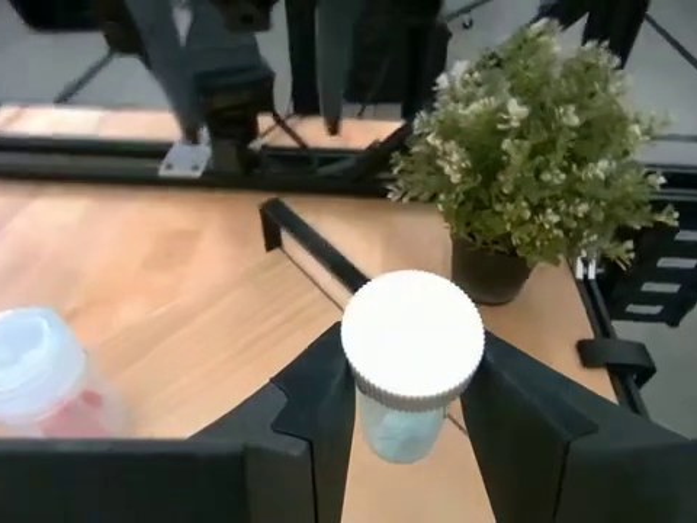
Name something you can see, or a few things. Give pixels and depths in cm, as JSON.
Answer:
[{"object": "white cap", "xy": [414, 346], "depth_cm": 9.1}]

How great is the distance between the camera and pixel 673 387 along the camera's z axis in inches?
49.68

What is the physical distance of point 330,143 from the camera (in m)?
0.615

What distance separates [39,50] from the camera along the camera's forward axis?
3.061 m

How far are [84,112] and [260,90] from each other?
34.5 cm

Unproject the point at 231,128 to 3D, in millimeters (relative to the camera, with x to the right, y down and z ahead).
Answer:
(-126, -143, 508)

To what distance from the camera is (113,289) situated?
0.438 m

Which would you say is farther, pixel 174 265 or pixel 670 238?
pixel 670 238

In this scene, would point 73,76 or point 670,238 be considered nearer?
point 670,238

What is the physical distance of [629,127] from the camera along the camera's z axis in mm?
284

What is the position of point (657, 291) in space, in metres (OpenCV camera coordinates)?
(0.392, 0.038, 0.584)

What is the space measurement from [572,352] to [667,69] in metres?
3.221

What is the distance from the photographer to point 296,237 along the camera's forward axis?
22.9 centimetres

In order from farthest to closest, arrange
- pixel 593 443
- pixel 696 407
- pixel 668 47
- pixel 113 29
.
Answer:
1. pixel 668 47
2. pixel 696 407
3. pixel 113 29
4. pixel 593 443

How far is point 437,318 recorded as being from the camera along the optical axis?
95 millimetres

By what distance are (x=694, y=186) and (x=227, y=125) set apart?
0.534 meters

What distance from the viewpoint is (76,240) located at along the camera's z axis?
0.487 meters

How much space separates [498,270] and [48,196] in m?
0.499
